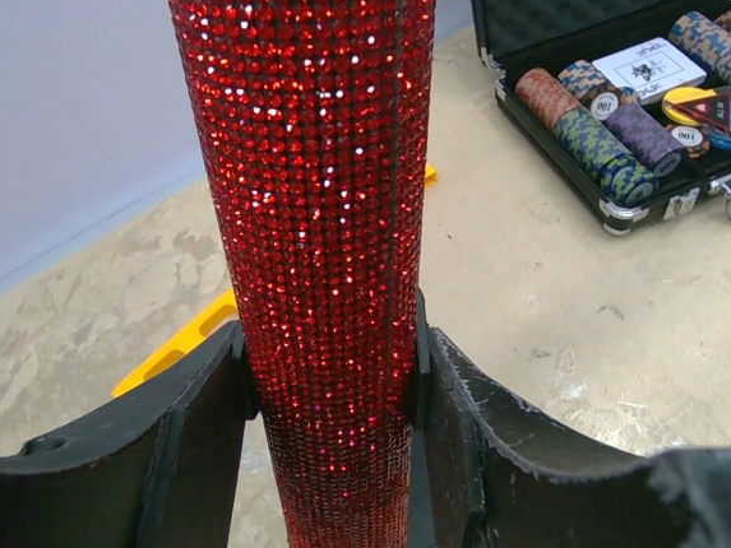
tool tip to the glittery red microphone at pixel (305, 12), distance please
9.5 cm away.
